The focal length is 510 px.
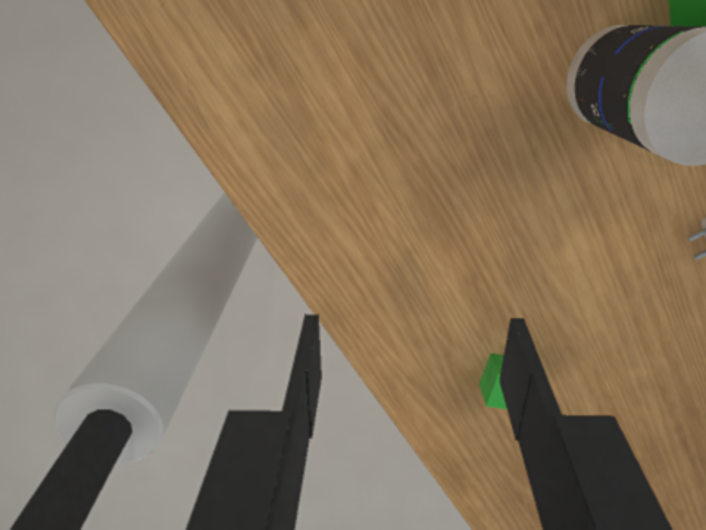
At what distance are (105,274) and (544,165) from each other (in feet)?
3.403

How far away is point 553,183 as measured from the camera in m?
0.376

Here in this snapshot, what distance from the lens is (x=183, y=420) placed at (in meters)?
1.329

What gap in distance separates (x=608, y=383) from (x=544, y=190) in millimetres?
205

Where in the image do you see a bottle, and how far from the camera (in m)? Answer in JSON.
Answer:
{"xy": [689, 92], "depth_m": 0.228}

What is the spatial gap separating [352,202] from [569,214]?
169 mm

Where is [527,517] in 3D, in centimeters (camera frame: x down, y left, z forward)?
(27.0, -18.7, 53.5)

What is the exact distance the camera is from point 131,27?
1.112ft

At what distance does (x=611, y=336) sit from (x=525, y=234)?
132mm

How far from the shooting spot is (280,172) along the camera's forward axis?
378 millimetres

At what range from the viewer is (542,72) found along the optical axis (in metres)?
0.343

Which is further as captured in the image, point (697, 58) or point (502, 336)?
point (502, 336)

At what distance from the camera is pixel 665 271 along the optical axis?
0.407 m

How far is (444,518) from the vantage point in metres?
1.485

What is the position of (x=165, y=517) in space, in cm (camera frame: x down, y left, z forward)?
(70.6, 52.1, 148.3)

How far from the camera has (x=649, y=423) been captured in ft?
1.567
